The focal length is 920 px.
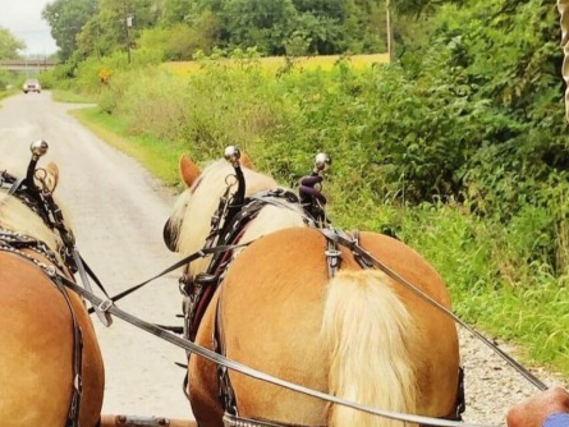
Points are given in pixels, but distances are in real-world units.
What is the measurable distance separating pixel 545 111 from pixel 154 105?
17.3ft

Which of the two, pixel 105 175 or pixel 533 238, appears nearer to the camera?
pixel 533 238

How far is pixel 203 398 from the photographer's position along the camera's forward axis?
9.99 feet

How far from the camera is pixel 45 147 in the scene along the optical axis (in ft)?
11.3

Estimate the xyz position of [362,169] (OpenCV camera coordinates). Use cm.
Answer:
(73, -41, 878)

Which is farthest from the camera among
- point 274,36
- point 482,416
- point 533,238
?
point 274,36

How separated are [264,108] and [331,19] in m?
2.36

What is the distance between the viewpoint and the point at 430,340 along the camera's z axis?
2439mm

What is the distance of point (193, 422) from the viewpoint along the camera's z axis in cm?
339

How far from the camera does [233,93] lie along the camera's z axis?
35.9 ft

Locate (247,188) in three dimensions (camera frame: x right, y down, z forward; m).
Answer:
(-0.16, -0.10, 3.82)

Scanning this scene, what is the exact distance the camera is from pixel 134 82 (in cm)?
1098

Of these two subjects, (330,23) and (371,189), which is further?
(330,23)

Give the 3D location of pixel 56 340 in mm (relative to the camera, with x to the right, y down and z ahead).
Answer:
(-570, 318, 2267)

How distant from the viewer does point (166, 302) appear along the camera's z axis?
268 inches

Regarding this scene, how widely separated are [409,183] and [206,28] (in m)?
3.88

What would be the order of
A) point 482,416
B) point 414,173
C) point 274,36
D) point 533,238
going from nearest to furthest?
point 482,416 → point 533,238 → point 414,173 → point 274,36

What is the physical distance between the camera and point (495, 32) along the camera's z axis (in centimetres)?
779

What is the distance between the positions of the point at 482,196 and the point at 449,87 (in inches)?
52.1

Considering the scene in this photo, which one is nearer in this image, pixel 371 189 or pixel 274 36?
pixel 371 189

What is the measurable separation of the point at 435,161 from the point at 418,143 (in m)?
0.23

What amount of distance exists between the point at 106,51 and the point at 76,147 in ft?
3.71

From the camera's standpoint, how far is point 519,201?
7410mm
